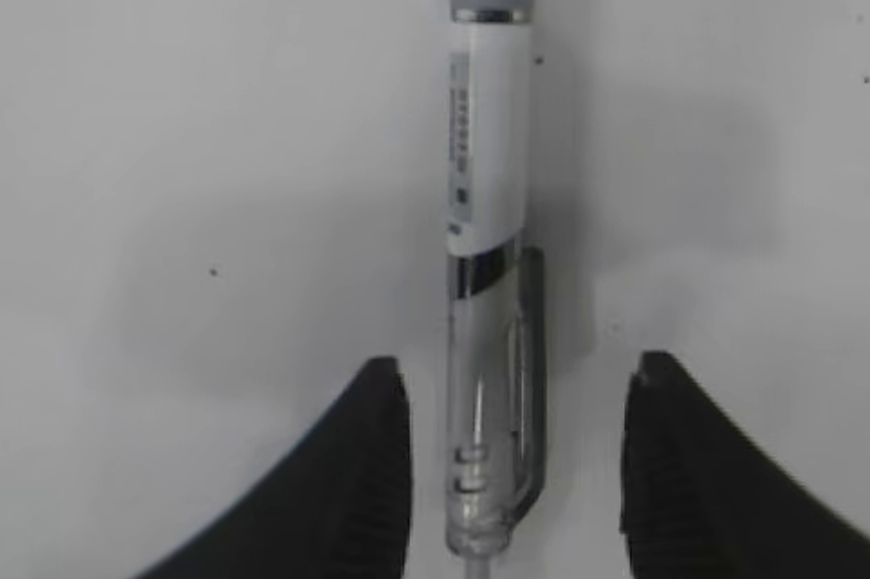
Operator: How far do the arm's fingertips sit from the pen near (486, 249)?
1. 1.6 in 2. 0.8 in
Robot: 2. 0.8 in
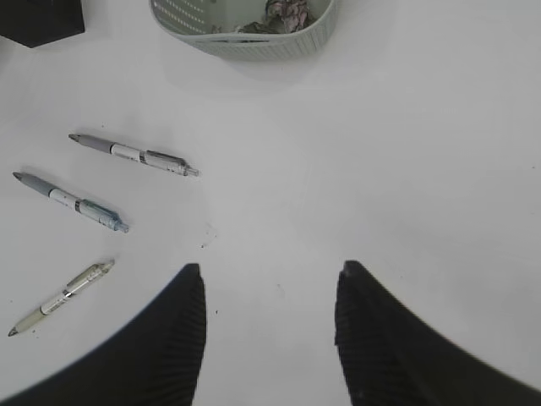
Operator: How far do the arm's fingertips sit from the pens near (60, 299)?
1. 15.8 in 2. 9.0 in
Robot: 1. 15.8 in
